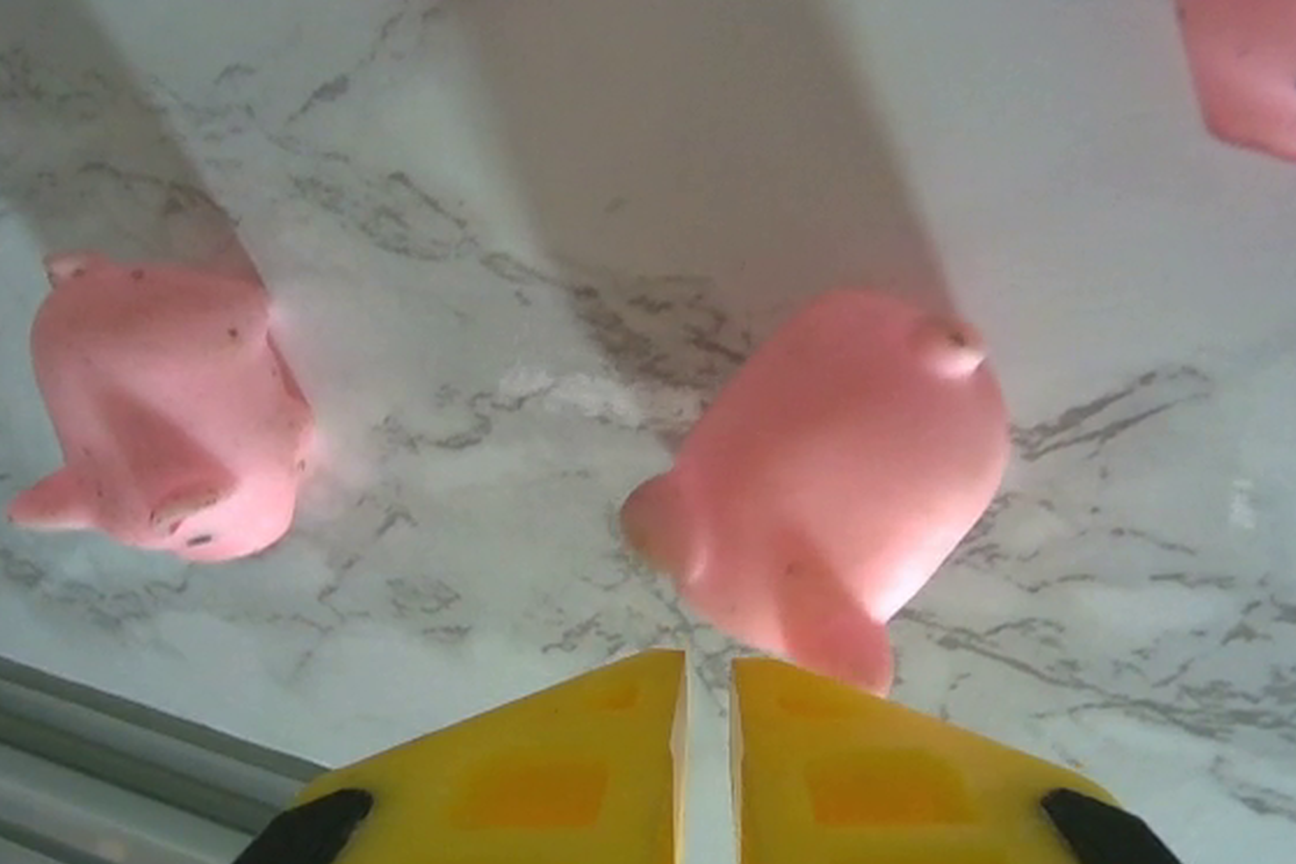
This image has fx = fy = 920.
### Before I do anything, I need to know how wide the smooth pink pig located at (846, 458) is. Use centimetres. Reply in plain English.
I'd put it at 2.9 centimetres.

